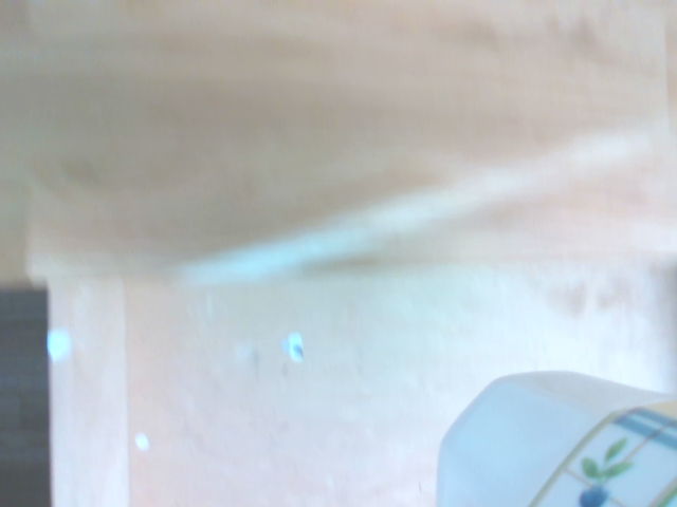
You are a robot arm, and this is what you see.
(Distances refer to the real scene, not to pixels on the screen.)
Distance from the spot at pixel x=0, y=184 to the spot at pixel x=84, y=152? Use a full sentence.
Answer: The real-world distance between the spot at pixel x=84, y=152 and the spot at pixel x=0, y=184 is approximately 3.4 centimeters.
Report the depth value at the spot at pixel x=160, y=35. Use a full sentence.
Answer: The z-distance from the camera to the spot at pixel x=160, y=35 is 25.6 centimeters.
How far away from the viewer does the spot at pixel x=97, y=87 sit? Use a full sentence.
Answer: From the viewpoint of this photo, the spot at pixel x=97, y=87 is 25.5 centimeters away.
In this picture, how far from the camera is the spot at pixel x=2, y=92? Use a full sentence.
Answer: The spot at pixel x=2, y=92 appears at a camera distance of 25.4 centimeters.
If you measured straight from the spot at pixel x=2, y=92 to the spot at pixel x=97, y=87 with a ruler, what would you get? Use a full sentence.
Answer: The distance of the spot at pixel x=2, y=92 from the spot at pixel x=97, y=87 is about 3.7 centimeters.
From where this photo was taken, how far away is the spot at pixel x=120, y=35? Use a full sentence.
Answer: The depth at the spot at pixel x=120, y=35 is 25.6 centimeters.
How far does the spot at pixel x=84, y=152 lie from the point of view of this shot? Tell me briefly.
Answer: The depth of the spot at pixel x=84, y=152 is 25.4 centimeters.
